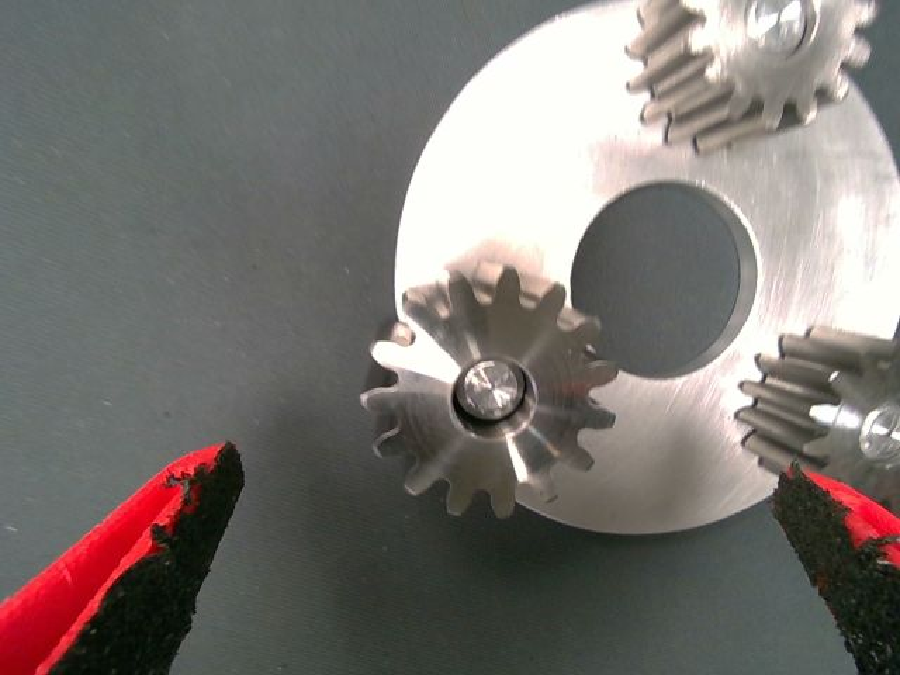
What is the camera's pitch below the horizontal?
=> Approximately 79°
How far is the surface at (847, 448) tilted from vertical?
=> Approximately 84°
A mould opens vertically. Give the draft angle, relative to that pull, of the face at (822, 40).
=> Approximately 88°
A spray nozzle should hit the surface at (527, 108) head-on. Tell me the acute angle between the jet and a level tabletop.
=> Approximately 88°
